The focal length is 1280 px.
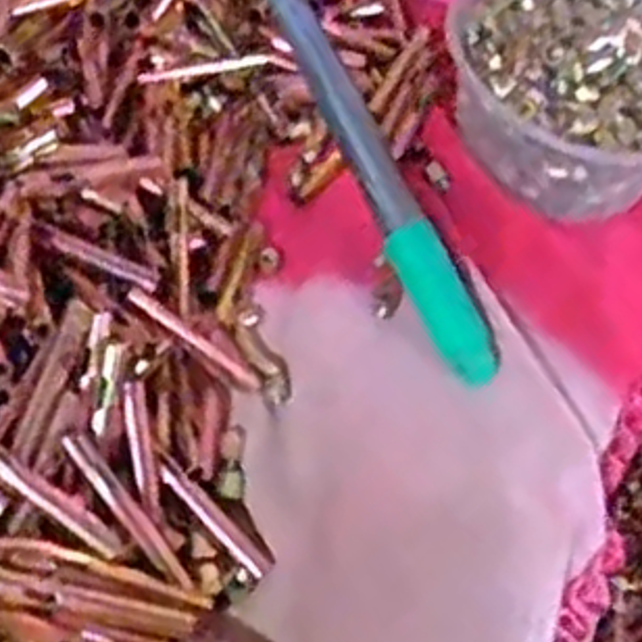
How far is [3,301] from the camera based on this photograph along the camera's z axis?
20.73 inches

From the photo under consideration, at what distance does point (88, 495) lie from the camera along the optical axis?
1.745ft

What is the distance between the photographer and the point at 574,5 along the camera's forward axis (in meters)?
0.71

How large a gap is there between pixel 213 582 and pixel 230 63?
0.32 meters

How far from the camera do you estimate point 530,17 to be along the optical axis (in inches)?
27.77

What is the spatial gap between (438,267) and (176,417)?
0.522 ft

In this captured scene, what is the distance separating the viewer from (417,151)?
74.0 cm

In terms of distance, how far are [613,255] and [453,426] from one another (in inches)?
5.30

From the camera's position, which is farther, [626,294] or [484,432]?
[626,294]

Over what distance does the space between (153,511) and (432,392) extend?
0.15 meters

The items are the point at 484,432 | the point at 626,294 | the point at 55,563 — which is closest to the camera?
the point at 55,563

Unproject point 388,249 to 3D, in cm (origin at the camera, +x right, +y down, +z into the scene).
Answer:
(3.5, -3.7, 65.2)

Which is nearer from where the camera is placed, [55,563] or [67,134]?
[55,563]

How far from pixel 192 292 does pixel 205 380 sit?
61 millimetres

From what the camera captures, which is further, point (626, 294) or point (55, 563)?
point (626, 294)

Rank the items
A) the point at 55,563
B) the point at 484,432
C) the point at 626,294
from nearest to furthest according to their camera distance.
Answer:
the point at 55,563 < the point at 484,432 < the point at 626,294

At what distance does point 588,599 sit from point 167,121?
33.2cm

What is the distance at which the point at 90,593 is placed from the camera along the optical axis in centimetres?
50.7

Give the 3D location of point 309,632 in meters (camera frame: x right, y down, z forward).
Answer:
(-0.005, 0.129, 0.544)

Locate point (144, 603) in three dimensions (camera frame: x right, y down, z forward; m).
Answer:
(-0.070, 0.111, 0.513)

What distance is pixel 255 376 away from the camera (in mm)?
619

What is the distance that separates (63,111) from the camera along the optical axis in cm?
65.8

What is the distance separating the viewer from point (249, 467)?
1.934 ft
